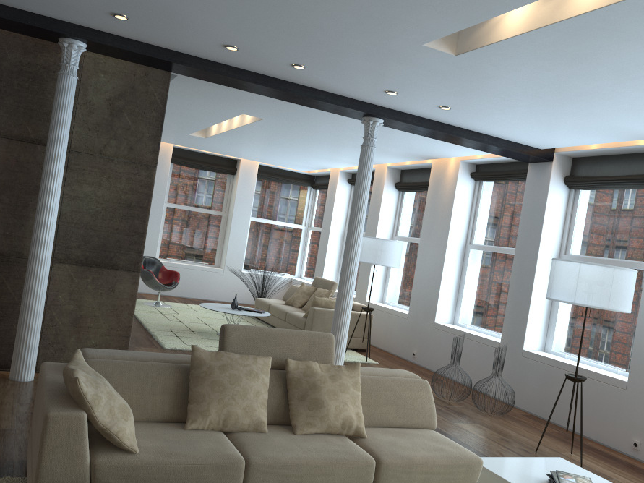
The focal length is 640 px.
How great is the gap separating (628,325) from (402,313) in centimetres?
377

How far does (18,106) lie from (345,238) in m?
7.91

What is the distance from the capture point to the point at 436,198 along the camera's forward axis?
949 cm

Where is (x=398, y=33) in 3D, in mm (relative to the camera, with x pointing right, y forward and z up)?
(510, 4288, 1384)

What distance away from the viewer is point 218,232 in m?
13.6

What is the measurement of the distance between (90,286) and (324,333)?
264 centimetres

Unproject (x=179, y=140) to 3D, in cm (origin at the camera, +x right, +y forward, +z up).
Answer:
(-263, 1183, 186)

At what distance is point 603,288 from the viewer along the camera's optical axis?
17.3ft

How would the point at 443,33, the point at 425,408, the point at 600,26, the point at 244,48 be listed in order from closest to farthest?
1. the point at 600,26
2. the point at 443,33
3. the point at 425,408
4. the point at 244,48

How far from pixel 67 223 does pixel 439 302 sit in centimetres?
531

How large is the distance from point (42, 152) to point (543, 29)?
13.8 feet

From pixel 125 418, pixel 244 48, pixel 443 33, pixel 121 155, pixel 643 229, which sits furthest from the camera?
pixel 643 229

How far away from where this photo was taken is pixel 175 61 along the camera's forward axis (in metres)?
5.61

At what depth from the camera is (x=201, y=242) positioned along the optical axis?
13.5 m

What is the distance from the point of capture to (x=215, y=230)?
44.5 feet

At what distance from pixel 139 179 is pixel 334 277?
23.5 feet

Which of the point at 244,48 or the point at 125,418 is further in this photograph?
the point at 244,48

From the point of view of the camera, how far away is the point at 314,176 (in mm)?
14370

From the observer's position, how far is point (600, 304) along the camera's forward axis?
5283 millimetres

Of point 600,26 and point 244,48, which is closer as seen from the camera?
point 600,26

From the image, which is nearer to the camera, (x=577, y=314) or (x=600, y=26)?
(x=600, y=26)

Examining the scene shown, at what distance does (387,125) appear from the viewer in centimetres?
689

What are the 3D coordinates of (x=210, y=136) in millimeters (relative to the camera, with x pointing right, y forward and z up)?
(-1846, 10639, 1743)
